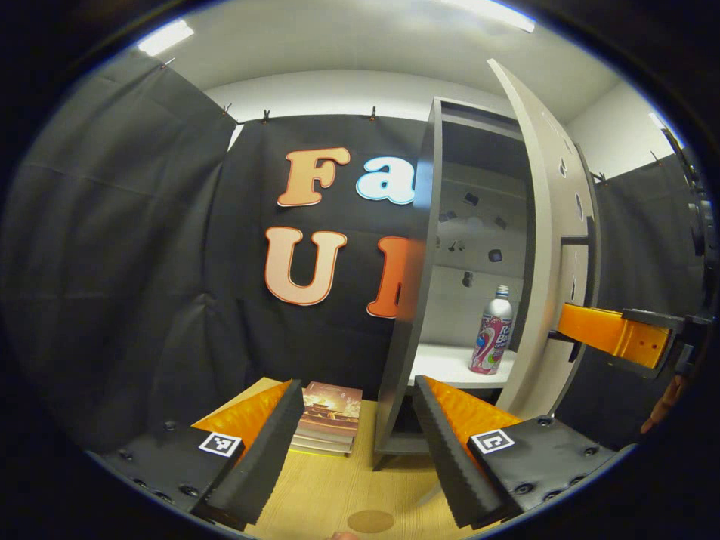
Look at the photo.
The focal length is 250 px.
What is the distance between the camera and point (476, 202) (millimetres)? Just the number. 632
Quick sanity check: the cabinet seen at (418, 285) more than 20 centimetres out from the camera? yes
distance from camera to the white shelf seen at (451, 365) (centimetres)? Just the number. 44.8
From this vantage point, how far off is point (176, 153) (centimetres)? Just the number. 61.0
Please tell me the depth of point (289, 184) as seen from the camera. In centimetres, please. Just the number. 87.7
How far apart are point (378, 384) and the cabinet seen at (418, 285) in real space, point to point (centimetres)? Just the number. 58.9
